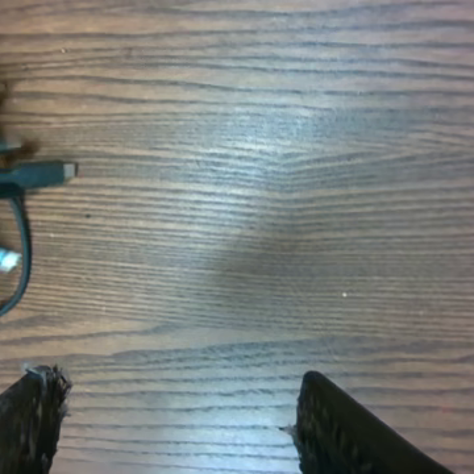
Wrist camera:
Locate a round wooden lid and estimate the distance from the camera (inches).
No round wooden lid visible.

